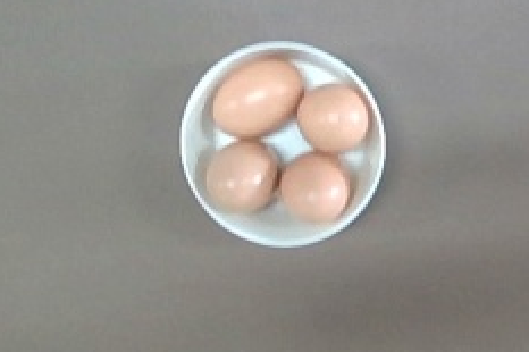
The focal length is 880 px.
Does the egg bowl near (273,228) need a bigger clear spot on the shelf than the brown egg near (257,98) before the robot sets it down?
yes
With only a small cloth at hand, which would be easier to cover completely, the brown egg near (257,98) or the egg bowl near (273,228)?
the brown egg
